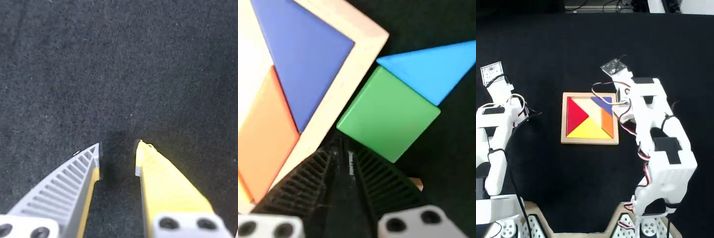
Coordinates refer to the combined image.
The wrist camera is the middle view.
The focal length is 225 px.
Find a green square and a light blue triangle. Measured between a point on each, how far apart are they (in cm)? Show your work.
Green square: pixel (389, 114), depth ≈ 11.0 cm
Light blue triangle: pixel (436, 67), depth ≈ 10.1 cm
Gap in the image plane ≈ 2.9 cm
Depth gap = 11.0 - 10.1 = 0.9 cm
Straight-line distance = √(gap in the image plane² + depth gap²) = √(2.9² + 0.9²) = 3.0 cm
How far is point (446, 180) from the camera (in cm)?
13.0
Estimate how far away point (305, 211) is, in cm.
8.1
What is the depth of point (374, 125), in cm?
11.3
